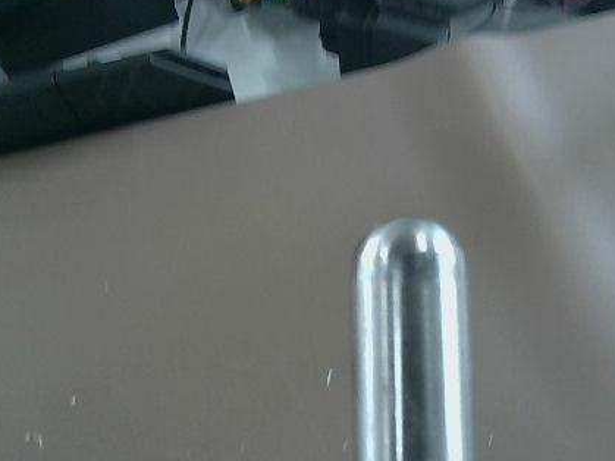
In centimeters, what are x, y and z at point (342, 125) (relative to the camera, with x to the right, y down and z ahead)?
(2.5, -7.3, 47.3)

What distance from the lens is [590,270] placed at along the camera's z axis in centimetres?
41.1

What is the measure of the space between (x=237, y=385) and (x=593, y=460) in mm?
202

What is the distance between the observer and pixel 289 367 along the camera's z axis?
0.405 metres

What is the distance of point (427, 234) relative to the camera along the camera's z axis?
0.355ft

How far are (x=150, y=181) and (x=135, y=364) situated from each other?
124mm

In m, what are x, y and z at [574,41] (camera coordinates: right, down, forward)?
(0.198, -0.140, 0.486)

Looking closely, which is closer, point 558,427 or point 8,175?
point 558,427

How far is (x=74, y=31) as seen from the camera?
59.8cm

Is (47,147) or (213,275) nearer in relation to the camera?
(213,275)

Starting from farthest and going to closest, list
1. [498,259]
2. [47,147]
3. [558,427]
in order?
[47,147] → [498,259] → [558,427]

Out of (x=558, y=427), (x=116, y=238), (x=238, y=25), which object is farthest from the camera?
(x=238, y=25)

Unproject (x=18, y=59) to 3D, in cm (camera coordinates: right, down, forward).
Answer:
(-24.7, -14.7, 60.2)

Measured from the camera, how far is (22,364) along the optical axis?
1.385 ft

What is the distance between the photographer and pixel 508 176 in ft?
1.451

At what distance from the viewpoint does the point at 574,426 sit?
37.3 centimetres

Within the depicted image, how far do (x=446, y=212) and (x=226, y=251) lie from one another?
143 mm

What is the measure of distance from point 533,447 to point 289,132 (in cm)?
25.3

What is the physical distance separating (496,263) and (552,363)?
0.068 m

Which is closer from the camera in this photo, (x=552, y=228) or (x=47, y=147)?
(x=552, y=228)

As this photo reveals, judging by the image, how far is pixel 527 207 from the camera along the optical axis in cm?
43.2

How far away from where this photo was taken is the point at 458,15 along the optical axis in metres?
0.491

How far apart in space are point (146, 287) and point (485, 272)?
8.28 inches
